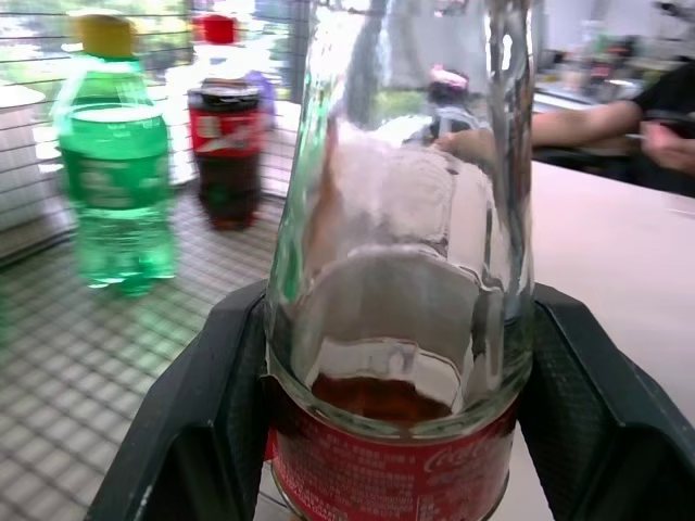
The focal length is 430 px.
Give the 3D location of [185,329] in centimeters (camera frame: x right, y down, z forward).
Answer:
(-9.8, 3.9, 25.6)

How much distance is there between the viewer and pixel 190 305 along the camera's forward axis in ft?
0.905

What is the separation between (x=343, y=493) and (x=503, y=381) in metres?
0.031

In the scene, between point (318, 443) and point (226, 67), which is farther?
point (226, 67)

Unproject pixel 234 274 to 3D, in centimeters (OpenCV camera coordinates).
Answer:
(-8.3, 0.7, 31.0)

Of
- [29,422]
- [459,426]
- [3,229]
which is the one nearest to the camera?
[459,426]

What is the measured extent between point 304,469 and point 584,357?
0.159 ft

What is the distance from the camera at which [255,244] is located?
0.345m

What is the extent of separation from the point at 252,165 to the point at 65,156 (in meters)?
0.131

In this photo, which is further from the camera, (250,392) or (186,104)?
(186,104)

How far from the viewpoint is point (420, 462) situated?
64 millimetres

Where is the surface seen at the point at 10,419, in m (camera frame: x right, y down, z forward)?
(-0.153, 0.070, 0.191)

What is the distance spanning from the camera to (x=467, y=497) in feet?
0.229

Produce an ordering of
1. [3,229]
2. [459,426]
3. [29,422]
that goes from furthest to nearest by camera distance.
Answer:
1. [3,229]
2. [29,422]
3. [459,426]

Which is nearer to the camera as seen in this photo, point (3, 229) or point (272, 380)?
point (272, 380)

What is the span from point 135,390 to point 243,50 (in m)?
0.232

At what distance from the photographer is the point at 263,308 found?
0.077 metres

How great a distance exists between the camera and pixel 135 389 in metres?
0.214

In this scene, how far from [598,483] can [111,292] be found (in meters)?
0.286

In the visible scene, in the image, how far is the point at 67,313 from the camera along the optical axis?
254mm

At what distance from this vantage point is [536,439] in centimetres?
7.3

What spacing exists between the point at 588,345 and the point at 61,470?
204 millimetres

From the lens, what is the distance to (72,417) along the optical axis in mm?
197
